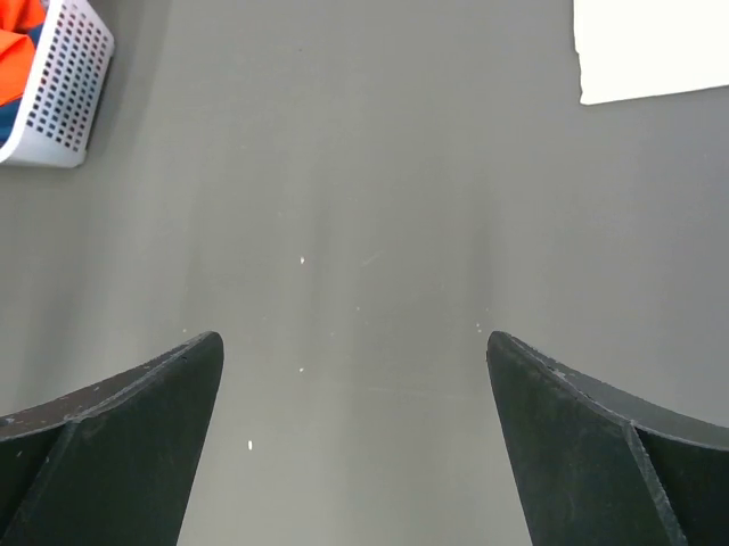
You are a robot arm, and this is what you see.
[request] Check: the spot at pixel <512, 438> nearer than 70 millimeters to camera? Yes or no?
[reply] No
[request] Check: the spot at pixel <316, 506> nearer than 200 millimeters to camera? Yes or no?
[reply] No
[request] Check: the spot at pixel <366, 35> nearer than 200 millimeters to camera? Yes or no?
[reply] No
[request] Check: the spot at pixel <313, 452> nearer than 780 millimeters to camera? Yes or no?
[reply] Yes
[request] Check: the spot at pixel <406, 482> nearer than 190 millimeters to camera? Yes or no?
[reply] No
